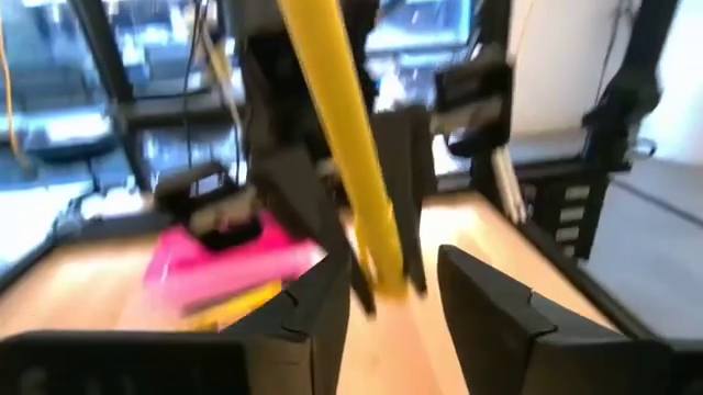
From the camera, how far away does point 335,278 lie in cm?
8.0

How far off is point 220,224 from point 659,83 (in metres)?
0.72

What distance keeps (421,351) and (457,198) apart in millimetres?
327

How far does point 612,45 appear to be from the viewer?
266.9 cm

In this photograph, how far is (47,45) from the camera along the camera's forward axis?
2.20 meters

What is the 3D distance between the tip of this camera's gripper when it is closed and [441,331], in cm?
28.3

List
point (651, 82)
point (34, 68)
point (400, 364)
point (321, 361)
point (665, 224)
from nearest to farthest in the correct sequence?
point (321, 361), point (400, 364), point (651, 82), point (665, 224), point (34, 68)

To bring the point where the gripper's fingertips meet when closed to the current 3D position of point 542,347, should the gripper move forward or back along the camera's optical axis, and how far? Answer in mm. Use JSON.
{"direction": "back", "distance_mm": 57}

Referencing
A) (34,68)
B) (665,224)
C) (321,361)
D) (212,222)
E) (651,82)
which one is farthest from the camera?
(34,68)

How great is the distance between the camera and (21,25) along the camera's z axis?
7.024 ft

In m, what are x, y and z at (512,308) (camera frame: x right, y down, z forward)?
(0.030, 0.020, 0.066)

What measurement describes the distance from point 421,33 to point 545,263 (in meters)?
2.86

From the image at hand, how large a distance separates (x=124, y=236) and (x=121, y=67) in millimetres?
487

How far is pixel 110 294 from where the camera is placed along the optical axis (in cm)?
44.7

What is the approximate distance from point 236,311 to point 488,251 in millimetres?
319

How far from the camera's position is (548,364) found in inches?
1.94

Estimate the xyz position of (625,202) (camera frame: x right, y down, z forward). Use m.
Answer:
(1.500, 0.007, 1.948)

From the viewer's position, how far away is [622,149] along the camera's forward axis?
0.63 m

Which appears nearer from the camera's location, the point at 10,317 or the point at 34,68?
the point at 10,317

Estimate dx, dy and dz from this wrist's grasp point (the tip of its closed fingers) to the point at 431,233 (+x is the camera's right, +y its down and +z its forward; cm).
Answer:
(10.0, 2.7, 40.3)

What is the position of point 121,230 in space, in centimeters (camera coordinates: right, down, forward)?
(-37.4, 4.8, 56.4)

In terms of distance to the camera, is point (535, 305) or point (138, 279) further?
point (138, 279)

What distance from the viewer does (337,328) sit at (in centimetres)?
8.1

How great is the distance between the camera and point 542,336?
5.6 cm

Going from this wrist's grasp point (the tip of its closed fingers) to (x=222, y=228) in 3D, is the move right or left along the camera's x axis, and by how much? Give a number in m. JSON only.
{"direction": "left", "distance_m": 0.084}

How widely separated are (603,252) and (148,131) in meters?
1.78

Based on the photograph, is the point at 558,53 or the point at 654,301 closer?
the point at 654,301
